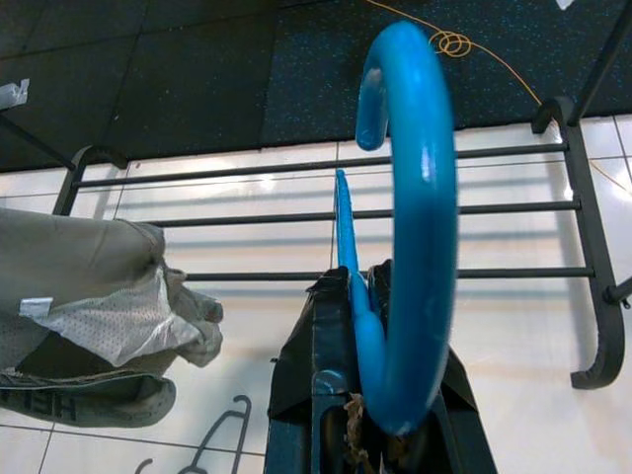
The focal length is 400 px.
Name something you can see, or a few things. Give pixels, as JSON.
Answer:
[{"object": "hook", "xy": [405, 197]}]

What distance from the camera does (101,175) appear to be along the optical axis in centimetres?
100.7

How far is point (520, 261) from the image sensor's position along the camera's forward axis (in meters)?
0.691

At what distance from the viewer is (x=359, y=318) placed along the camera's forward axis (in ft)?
0.239

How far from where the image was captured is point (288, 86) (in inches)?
37.80

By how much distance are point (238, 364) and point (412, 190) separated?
0.740 metres

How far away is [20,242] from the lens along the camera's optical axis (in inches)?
10.16

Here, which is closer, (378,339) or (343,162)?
(378,339)

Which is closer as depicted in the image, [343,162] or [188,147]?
[343,162]

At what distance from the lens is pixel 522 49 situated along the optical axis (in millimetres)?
839

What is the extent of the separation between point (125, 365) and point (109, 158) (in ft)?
2.555

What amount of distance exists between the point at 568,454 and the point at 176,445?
0.627 metres

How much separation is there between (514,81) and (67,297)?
0.869 meters

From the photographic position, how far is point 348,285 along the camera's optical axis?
85 millimetres

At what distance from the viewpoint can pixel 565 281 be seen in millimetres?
663

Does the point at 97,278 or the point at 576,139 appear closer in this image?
the point at 97,278

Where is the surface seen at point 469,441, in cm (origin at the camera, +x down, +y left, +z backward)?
(3.2, -2.4, -6.2)

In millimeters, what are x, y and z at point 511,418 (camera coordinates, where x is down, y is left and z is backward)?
(281, -297, -608)
